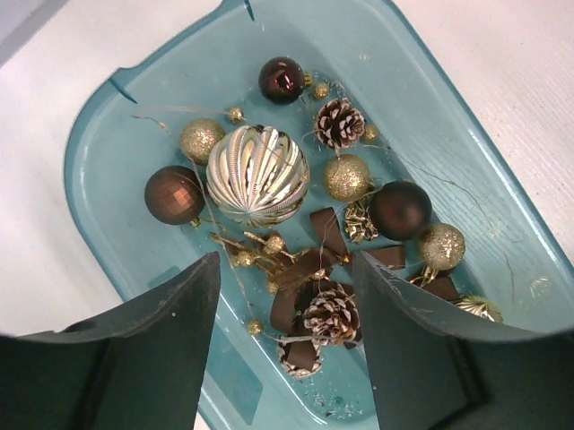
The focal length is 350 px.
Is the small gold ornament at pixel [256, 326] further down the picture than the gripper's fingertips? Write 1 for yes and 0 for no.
1
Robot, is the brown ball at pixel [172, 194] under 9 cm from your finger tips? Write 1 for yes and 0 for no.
0
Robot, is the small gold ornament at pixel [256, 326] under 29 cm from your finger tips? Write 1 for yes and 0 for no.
1
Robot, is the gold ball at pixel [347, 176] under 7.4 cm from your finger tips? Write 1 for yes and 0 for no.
0
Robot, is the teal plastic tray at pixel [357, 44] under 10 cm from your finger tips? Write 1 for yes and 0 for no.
0
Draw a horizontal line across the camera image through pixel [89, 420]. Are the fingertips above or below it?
above
